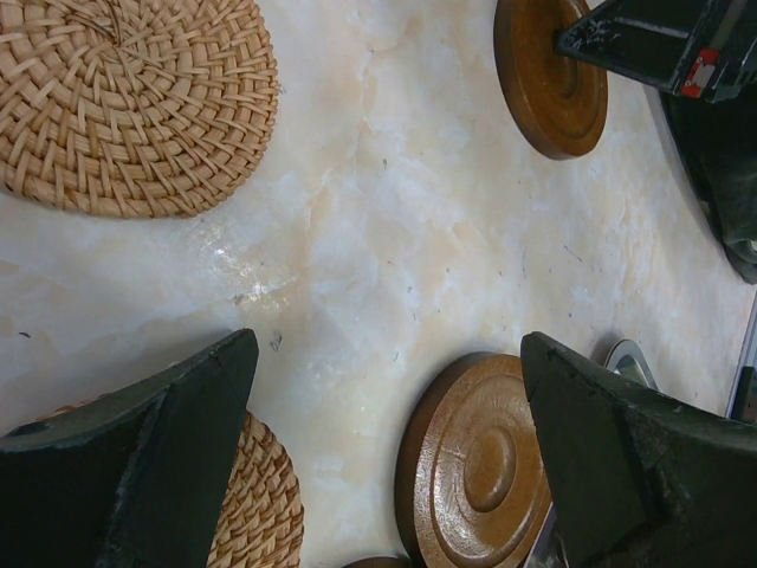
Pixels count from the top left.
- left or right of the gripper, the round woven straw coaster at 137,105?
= left
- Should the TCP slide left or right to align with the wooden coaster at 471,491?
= right
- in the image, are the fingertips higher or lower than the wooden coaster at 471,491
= higher
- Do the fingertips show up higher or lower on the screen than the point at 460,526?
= higher
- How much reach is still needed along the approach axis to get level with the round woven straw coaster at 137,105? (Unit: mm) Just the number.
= 39
